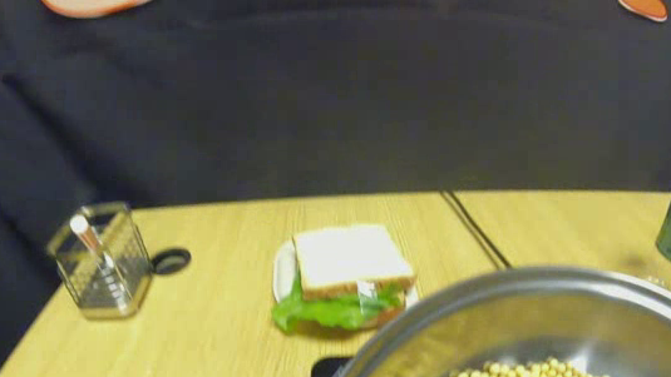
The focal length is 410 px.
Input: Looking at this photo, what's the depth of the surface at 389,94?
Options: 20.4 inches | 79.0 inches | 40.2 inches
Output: 20.4 inches
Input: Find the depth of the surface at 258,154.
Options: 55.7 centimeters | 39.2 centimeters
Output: 55.7 centimeters
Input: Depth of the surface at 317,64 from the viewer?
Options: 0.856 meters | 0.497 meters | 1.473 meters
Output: 0.497 meters
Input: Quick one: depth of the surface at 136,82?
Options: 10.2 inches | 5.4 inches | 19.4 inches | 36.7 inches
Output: 19.4 inches
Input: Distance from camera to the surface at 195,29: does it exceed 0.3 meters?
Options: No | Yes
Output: Yes
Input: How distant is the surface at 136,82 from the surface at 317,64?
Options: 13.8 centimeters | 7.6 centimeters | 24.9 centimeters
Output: 24.9 centimeters
